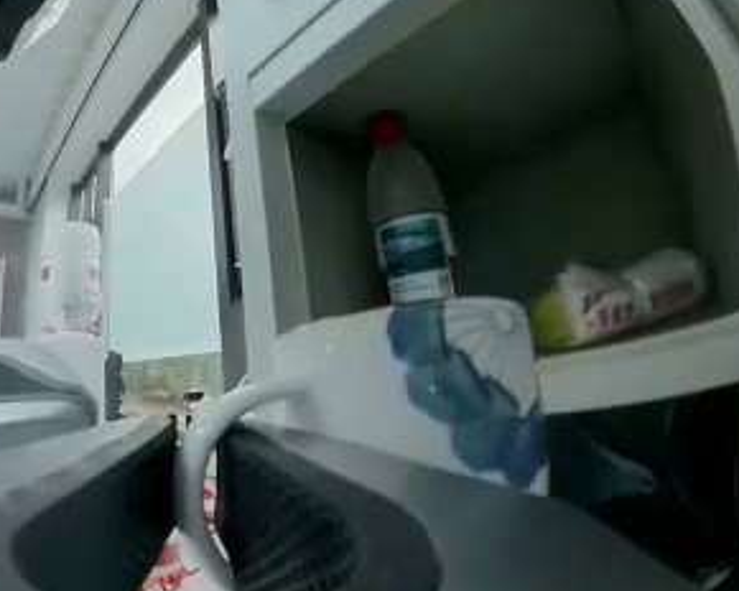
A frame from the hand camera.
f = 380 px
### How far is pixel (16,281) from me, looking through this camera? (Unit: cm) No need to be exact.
The depth is 288 centimetres.

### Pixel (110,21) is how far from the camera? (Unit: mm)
1487 millimetres.

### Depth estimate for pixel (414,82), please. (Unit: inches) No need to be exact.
It's 12 inches away.

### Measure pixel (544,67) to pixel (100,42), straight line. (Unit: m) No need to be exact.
2.49 metres or so.

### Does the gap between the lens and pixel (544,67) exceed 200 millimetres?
Yes

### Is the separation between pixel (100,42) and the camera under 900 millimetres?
No

